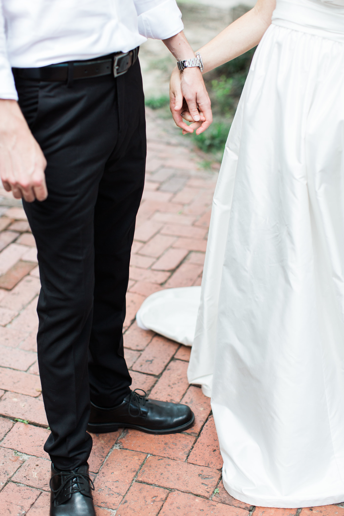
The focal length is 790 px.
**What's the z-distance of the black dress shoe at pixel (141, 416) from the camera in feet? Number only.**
7.3

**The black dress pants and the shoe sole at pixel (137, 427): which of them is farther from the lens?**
shoe sole

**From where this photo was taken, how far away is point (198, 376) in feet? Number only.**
7.8

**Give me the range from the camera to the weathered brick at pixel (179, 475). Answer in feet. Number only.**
6.9

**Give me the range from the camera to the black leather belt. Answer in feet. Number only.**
5.6

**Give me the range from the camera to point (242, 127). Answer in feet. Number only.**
6.5

